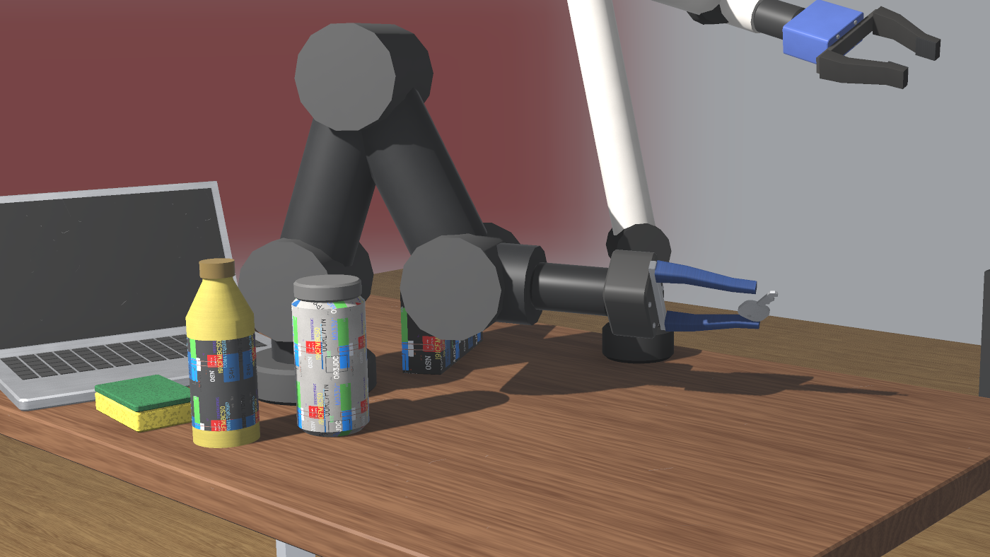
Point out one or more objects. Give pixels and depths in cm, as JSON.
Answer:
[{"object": "laptop", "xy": [102, 287], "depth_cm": 151.0}, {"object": "jar", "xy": [330, 355], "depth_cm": 114.2}]

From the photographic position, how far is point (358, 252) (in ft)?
4.334

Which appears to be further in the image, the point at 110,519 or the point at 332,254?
the point at 110,519

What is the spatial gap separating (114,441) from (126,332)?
0.370m

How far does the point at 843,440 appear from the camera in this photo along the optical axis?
1.120m

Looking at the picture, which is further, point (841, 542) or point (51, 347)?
point (51, 347)

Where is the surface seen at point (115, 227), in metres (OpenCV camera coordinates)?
(-0.443, -0.060, 1.537)

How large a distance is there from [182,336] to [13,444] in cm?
310.4

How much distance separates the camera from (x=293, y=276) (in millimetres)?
1249

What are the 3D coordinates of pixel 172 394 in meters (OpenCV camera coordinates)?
(-0.299, 0.107, 1.217)

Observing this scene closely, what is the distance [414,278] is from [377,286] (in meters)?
5.915

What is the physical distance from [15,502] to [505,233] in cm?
292.6

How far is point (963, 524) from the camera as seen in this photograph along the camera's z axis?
3458 mm

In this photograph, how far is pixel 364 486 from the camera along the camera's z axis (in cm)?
102.6

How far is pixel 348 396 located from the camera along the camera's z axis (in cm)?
115.3

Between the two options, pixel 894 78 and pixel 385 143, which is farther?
pixel 894 78

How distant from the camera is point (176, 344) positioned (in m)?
1.481

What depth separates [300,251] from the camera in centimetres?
124.2
